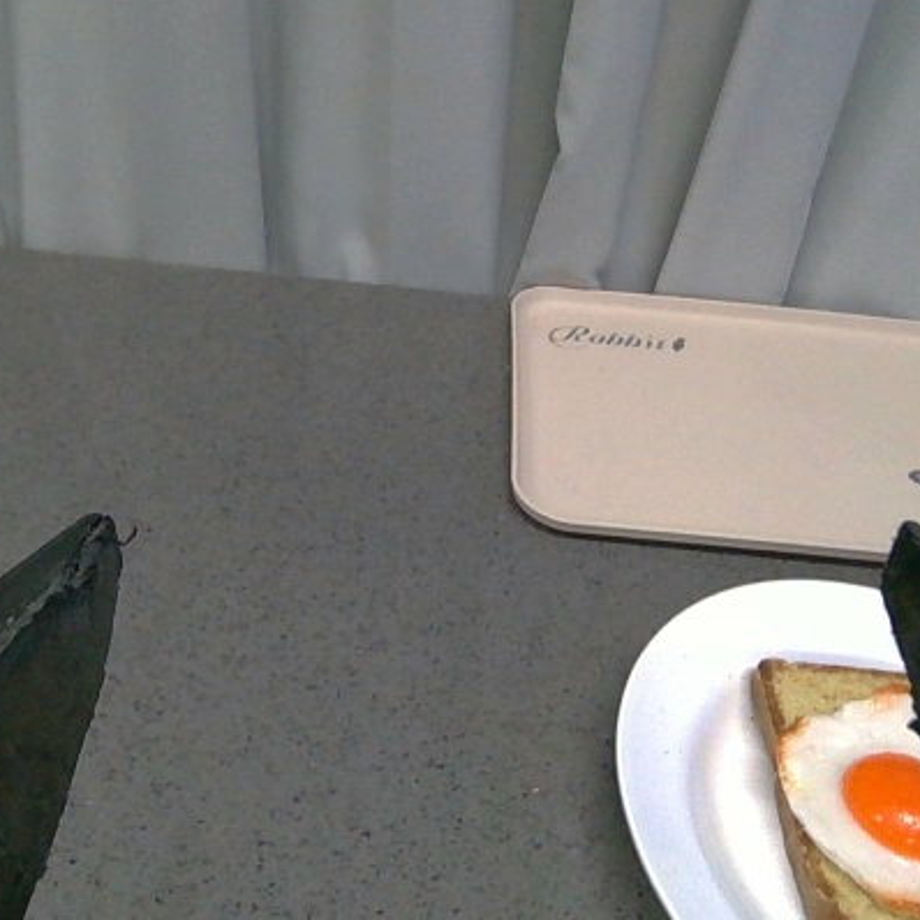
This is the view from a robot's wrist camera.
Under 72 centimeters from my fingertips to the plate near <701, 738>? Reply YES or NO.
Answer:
YES.
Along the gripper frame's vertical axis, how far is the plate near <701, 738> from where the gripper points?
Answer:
Down: 25.6 centimeters.
